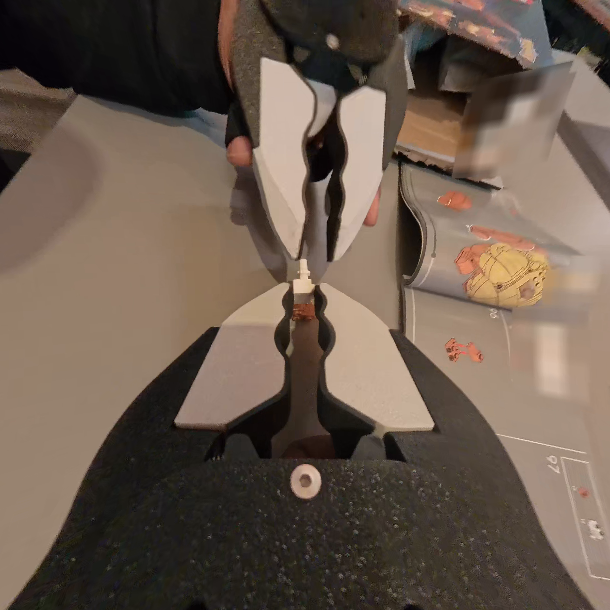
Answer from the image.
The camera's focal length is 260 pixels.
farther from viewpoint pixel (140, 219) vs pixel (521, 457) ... pixel (140, 219)
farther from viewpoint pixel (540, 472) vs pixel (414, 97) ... pixel (414, 97)
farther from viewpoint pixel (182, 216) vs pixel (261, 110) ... pixel (182, 216)
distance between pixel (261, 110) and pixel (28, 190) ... 19.5 cm
